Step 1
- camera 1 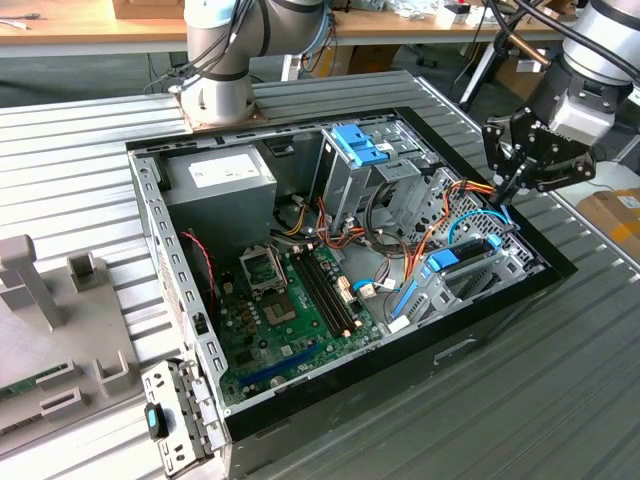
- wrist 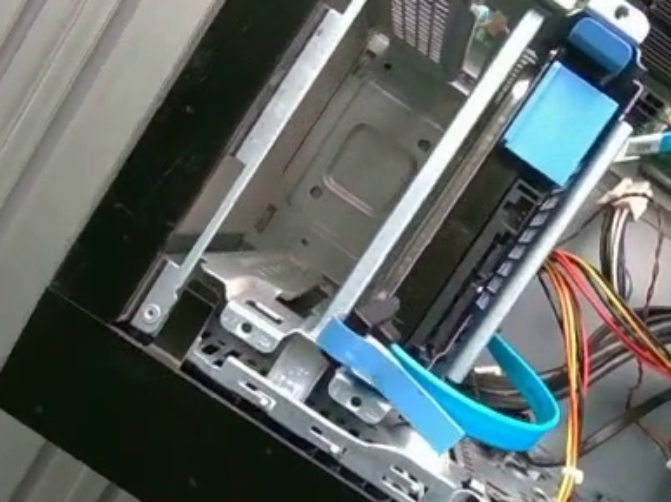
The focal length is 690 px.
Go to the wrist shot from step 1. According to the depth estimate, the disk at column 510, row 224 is 19.1 centimetres from the camera.
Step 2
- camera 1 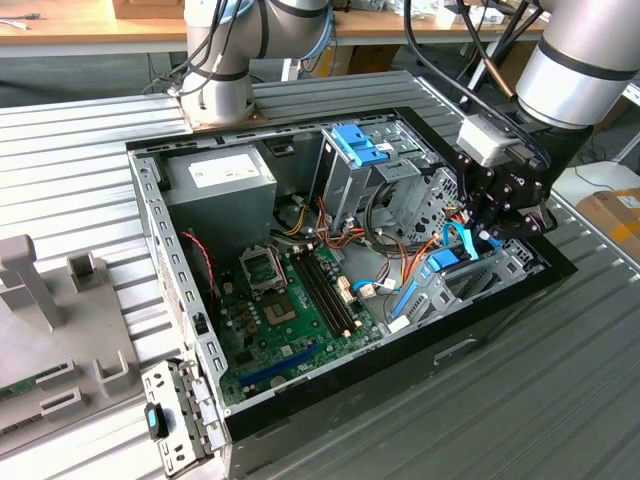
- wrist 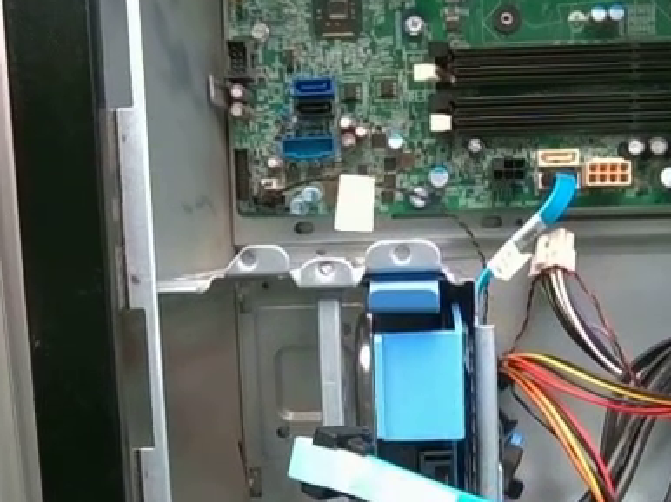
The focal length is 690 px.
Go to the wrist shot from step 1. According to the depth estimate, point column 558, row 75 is 18.4 centimetres from the camera.
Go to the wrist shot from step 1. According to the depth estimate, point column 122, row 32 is 36.6 centimetres from the camera.
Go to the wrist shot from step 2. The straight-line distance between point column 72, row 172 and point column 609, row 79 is 22.7 centimetres.
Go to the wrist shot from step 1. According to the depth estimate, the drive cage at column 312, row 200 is 35.1 centimetres from the camera.
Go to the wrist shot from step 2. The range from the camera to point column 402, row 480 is 15.1 centimetres.
